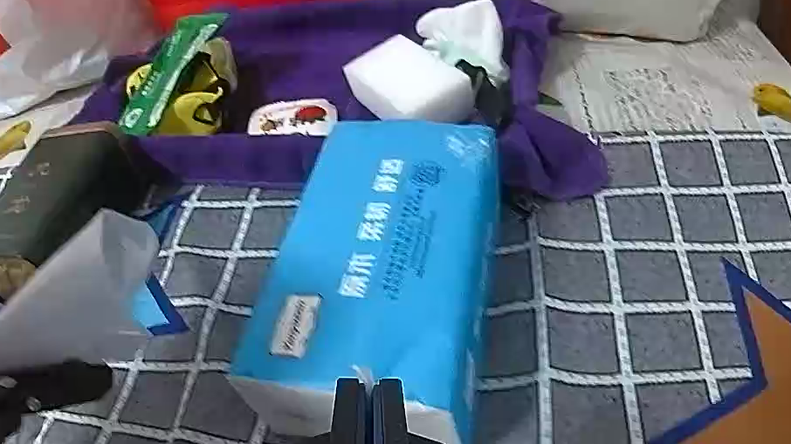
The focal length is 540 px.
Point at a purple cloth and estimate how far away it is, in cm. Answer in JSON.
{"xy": [291, 51], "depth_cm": 46.4}
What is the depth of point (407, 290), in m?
0.20
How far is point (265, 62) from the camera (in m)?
0.46
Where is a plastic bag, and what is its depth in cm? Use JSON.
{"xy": [29, 16], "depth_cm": 41.2}
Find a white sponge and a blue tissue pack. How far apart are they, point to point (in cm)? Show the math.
White sponge: pixel (397, 79), depth ≈ 33.0 cm
Blue tissue pack: pixel (378, 276), depth ≈ 21.0 cm
Gap in the image plane ≈ 12.1 cm
Depth gap = 33.0 − 21.0 = 12.0 cm
Distance = √(gap in the image plane² + depth gap²) = √(12.1² + 12.0²) = 17.0 cm
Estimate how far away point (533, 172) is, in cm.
28.6
